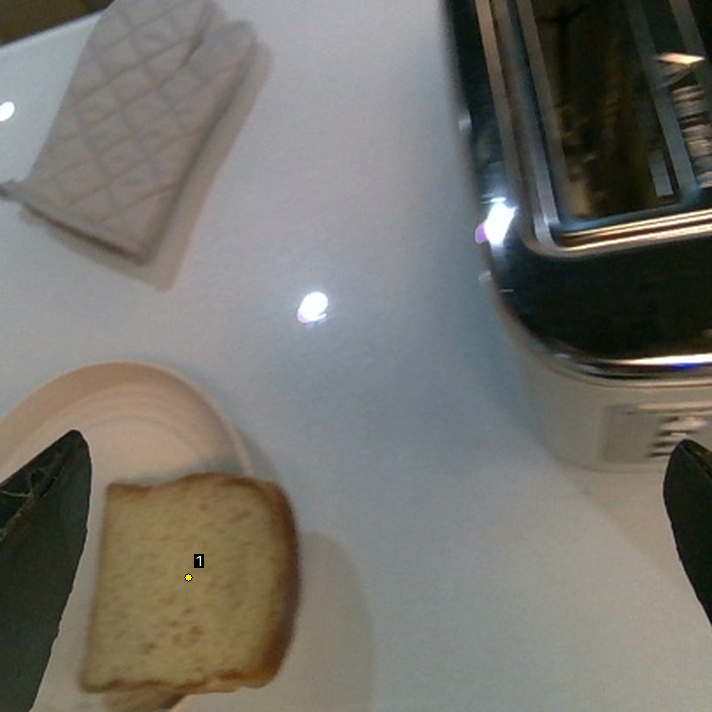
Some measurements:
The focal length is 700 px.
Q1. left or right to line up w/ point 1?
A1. Left.

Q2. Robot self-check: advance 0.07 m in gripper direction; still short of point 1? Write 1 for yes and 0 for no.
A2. 1

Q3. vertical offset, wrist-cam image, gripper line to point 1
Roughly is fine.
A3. 0.24 m down.

